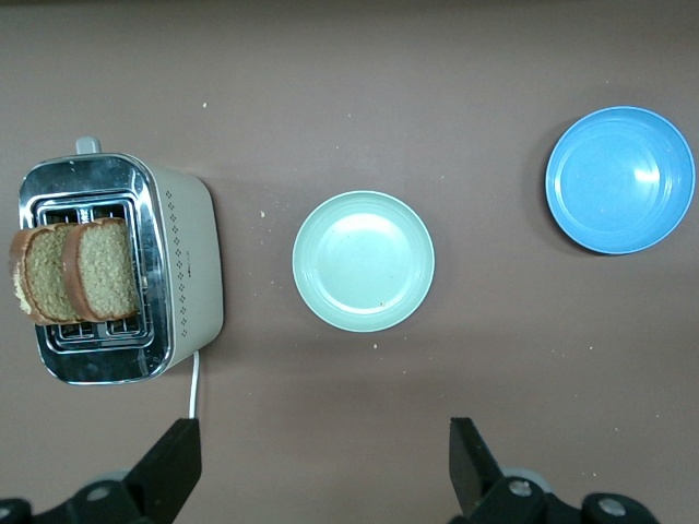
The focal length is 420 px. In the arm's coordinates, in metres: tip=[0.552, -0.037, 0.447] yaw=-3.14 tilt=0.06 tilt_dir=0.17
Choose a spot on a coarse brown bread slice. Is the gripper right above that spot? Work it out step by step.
Coarse brown bread slice: at (35, 248)
Where the gripper would land: (365, 279)
Error right in the picture: about -0.317 m
Error up in the picture: about 0.062 m
Picture right, in the arm's axes = (cos(yaw), sin(yaw)) = (cos(-3.14), sin(-3.14)) = (-1.000, -0.002)
Picture up, in the arm's axes = (-sin(yaw), cos(yaw)) = (0.002, -1.000)
Move = error right * picture right + error up * picture up = -0.317 * (-1.000, -0.002) + 0.062 * (0.002, -1.000) = (0.317, -0.061) m
New position = tip + move = (0.552, -0.037) + (0.317, -0.061) = (0.869, -0.098) m
Distance to move = sqrt(0.317^2 + (-0.061)^2) = 0.323 m
Lined up (within 0.02 m)? 0.323 >= 0.02, so no
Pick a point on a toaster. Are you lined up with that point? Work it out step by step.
Toaster: at (166, 207)
Where the gripper would land: (365, 279)
Error right in the picture: about -0.212 m
Error up in the picture: about 0.100 m
Picture right, in the arm's axes = (cos(yaw), sin(yaw)) = (cos(-3.14), sin(-3.14)) = (-1.000, -0.002)
Picture up, in the arm's axes = (-sin(yaw), cos(yaw)) = (0.002, -1.000)
Move = error right * picture right + error up * picture up = -0.212 * (-1.000, -0.002) + 0.100 * (0.002, -1.000) = (0.212, -0.100) m
New position = tip + move = (0.552, -0.037) + (0.212, -0.100) = (0.764, -0.137) m
Distance to move = sqrt(0.212^2 + (-0.100)^2) = 0.234 m
Lined up (within 0.02 m)? 0.234 >= 0.02, so no
